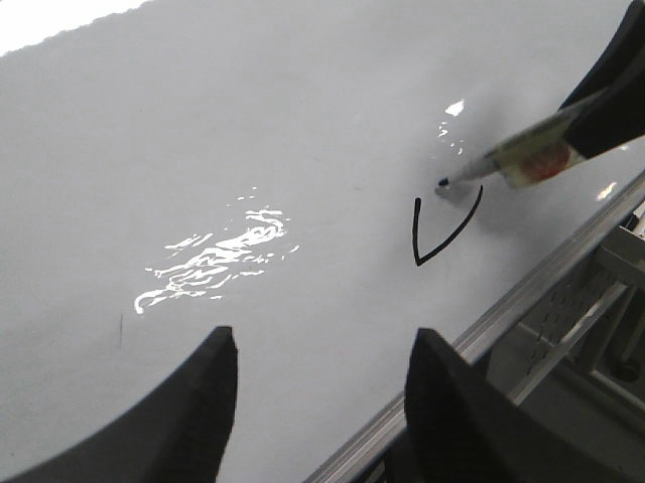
Taking the spot at pixel (133, 130) as the closer one, how much farther is the spot at pixel (570, 428)? -> 35.4 inches.
How far from the spot at pixel (2, 53) is the spot at pixel (87, 371)? -> 5.9 inches.
Which of the spot at pixel (2, 53) or the spot at pixel (353, 302) is the shorter distance from the camera? -> The spot at pixel (2, 53).
Compute the norm of the vector from the spot at pixel (353, 302) to the spot at pixel (38, 265). -> 6.3 inches.
